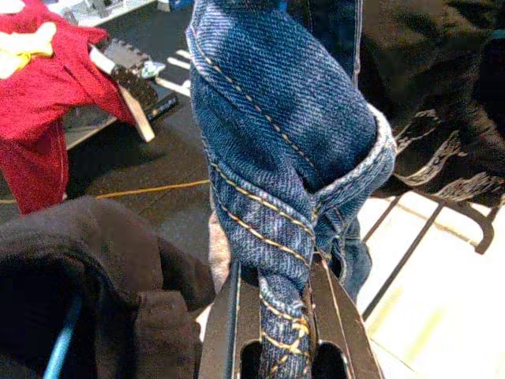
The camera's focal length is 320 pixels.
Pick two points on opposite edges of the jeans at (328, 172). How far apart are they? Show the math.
Real size ≈ 5.0 cm
Edges: (213, 198), (396, 157)
Size in pixels = sqrt((396 - 213)^2 + (198 - 157)^2) = 188 px
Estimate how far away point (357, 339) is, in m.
0.067
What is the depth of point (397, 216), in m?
1.059
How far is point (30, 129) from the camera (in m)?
0.952
